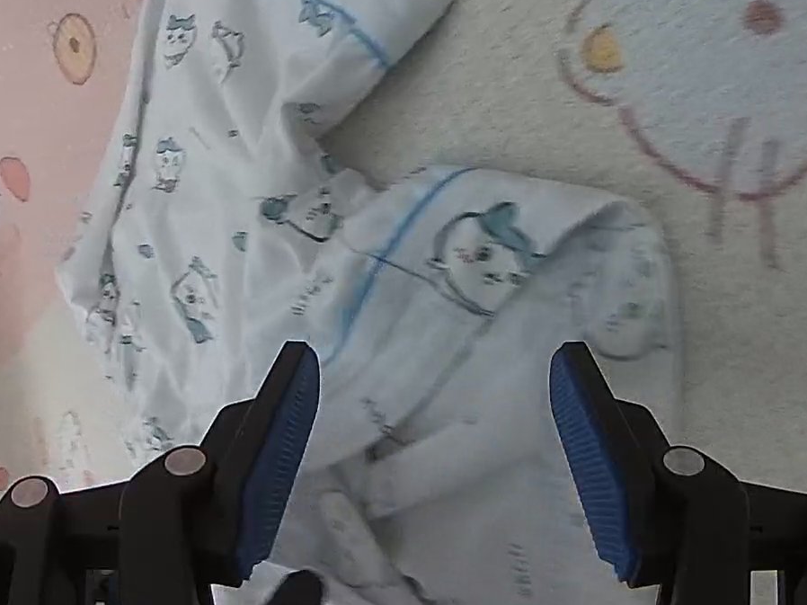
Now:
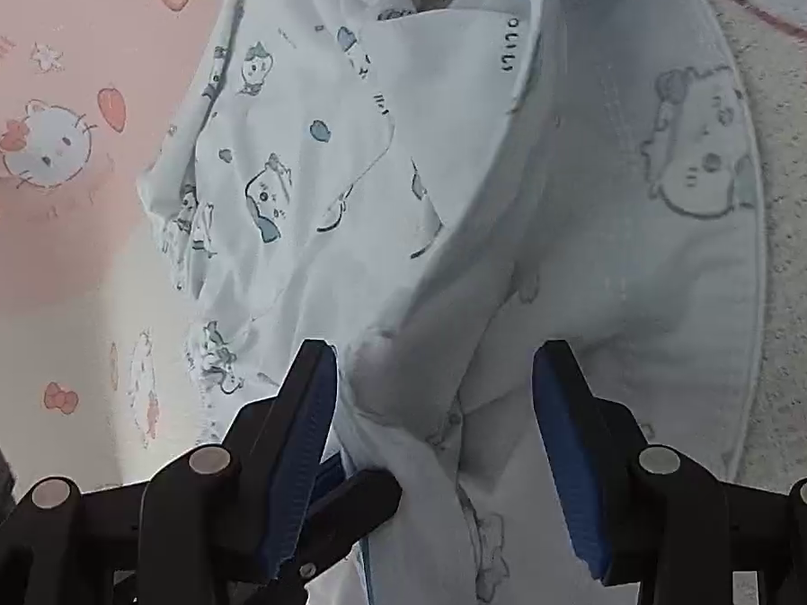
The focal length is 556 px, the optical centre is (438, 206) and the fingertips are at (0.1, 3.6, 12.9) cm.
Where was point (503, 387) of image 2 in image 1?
[435, 490]
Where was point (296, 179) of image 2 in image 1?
[222, 285]
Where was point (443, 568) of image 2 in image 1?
out of view
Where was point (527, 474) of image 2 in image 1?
[476, 562]
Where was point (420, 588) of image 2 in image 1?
out of view
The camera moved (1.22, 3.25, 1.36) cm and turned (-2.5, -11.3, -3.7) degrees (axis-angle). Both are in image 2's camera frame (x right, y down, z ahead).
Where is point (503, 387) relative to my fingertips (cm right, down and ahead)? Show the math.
Match in image 1: (435, 490)
Lens distortion: too large to triangulate
Depth ≈ 13.9 cm
Right of the camera ≈ 1.7 cm
Down from the camera ≈ 4.7 cm
Offset = (right, down, depth) - fingertips = (1.7, 4.7, 13.9) - (0.1, 3.6, 12.9) = (1.6, 1.1, 1.0) cm
Would the fingertips close on that exact spot? maybe
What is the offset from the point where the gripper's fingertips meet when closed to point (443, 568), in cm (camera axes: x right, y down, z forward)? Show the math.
Match in image 1: out of view, so can't triangulate
Depth ≈ 12.5 cm
Right of the camera ≈ 0.1 cm
Down from the camera ≈ 9.6 cm
Offset = (right, down, depth) - fingertips = (0.1, 9.6, 12.5) - (0.1, 3.6, 12.9) = (0.0, 6.0, -0.4) cm
Would the fingertips close on that exact spot? no
